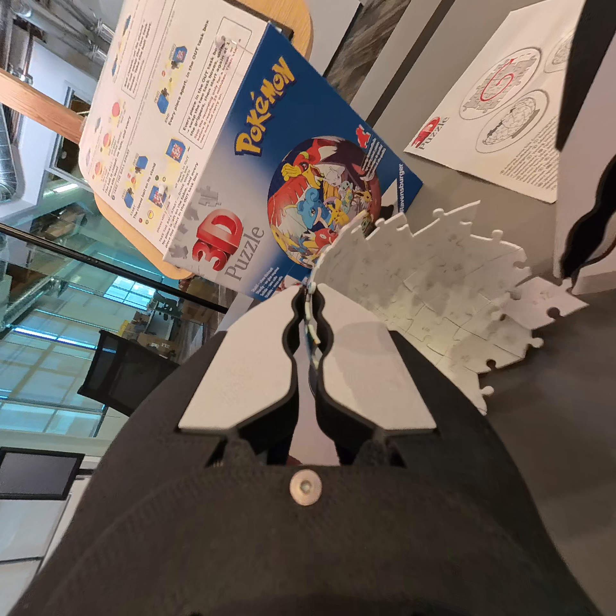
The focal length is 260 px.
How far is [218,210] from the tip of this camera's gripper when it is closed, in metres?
0.128

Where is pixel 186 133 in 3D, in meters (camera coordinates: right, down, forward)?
(-0.149, -0.214, 0.317)

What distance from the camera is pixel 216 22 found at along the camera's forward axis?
28.4cm

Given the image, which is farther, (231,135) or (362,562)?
(231,135)

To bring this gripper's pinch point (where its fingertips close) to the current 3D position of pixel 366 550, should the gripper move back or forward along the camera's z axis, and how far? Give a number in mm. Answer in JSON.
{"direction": "back", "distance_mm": 101}

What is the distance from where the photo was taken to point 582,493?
0.117m

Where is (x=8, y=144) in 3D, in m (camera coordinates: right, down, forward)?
(-2.989, -1.626, 2.576)

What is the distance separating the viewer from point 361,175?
0.249 metres

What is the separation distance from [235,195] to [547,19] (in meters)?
0.313

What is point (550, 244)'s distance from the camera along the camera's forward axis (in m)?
0.163

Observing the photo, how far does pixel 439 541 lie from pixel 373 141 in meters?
0.279

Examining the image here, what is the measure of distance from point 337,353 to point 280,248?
18.4 centimetres

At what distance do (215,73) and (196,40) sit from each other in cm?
4.7

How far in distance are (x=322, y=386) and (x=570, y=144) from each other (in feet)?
0.430

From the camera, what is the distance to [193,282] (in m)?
4.284

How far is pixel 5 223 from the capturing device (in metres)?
2.867

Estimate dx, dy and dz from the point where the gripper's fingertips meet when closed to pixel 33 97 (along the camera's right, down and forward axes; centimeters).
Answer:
(-197.6, -150.4, 171.8)

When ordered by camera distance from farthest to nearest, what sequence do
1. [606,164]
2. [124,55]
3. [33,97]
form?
[33,97]
[124,55]
[606,164]

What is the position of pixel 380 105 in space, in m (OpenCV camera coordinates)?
(0.121, -0.339, 0.433)

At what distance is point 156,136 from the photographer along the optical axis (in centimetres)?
33.5

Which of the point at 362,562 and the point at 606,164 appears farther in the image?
the point at 606,164

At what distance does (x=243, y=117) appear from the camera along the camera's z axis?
0.652ft

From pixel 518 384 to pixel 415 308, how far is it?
73 millimetres

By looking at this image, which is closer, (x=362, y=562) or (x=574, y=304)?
(x=362, y=562)

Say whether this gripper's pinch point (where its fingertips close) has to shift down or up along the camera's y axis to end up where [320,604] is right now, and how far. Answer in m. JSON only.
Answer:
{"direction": "down", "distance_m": 0.052}

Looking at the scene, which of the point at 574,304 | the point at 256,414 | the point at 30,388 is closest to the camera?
the point at 256,414

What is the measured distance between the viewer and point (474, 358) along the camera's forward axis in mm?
166
